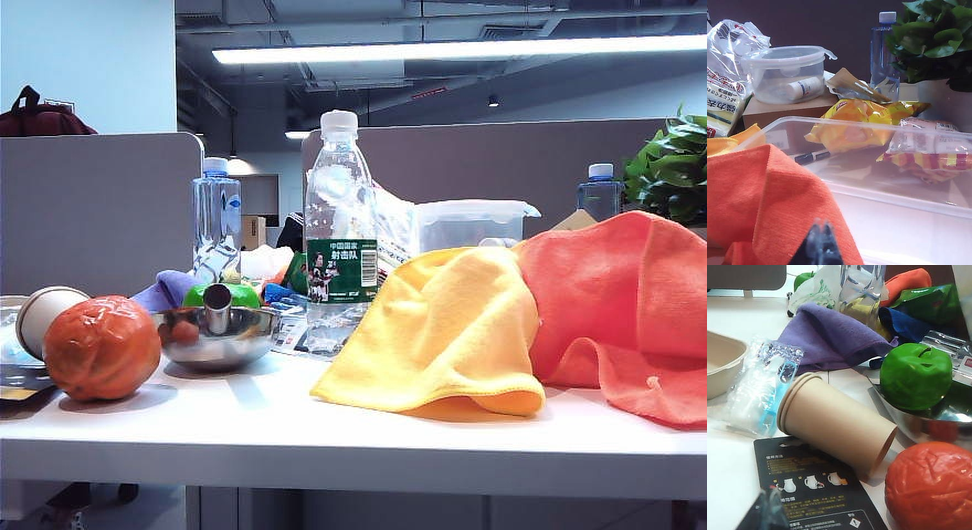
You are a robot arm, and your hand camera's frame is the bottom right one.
- Is the green apple near (914, 374) positioned to the left or right of the gripper in this frame?
= right
- I'm aiming for the tipped cup near (841, 423): left or right from here?
= right
- Estimate how much forward motion is left before the fingertips draw level with the tipped cup near (841, 423). [inches]
= 5.8
- how much further forward from the fingertips to the green apple near (914, 374)
[inches]
= 8.8
- Is the ball near (942, 490) leftwards compared to the claw? Reply YES or NO.
= NO
- Distance from the jaw tips to the ball near (942, 490) along the approach axis (inches)?
= 2.7
